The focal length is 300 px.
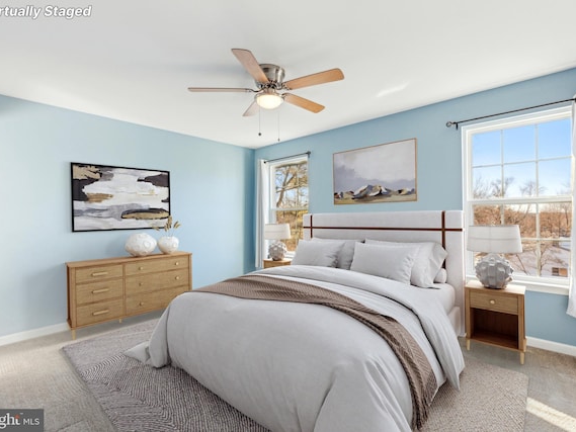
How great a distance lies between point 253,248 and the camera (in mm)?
5485

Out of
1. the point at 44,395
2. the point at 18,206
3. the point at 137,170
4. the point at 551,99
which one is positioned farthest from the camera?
the point at 137,170

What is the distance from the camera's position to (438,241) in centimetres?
310

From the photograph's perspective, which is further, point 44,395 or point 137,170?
point 137,170

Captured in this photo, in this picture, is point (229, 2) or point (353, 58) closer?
point (229, 2)

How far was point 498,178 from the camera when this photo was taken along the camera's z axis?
10.0 ft

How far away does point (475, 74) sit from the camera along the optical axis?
2.64 meters

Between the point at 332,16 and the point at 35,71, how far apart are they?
255cm

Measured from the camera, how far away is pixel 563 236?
2704 millimetres

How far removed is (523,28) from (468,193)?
64.8 inches

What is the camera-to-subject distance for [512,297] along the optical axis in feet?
8.07

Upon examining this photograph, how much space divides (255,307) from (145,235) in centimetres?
249

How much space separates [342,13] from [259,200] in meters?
3.60

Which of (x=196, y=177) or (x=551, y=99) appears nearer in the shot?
(x=551, y=99)

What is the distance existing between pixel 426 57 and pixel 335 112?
1376mm

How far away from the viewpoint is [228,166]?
510 cm

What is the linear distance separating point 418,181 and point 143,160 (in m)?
3.59

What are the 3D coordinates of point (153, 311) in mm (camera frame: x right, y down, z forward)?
(-1718, 1218, 3865)

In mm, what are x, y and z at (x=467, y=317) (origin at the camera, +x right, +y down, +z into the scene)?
(1676, 945, 2721)

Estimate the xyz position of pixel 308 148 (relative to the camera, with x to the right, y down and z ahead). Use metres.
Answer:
(0.32, -1.06, 4.64)

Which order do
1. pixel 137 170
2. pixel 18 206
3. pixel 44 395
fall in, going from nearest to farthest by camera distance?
pixel 44 395
pixel 18 206
pixel 137 170

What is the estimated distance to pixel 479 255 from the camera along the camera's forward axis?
3195mm

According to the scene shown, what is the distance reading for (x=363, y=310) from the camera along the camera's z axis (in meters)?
1.79
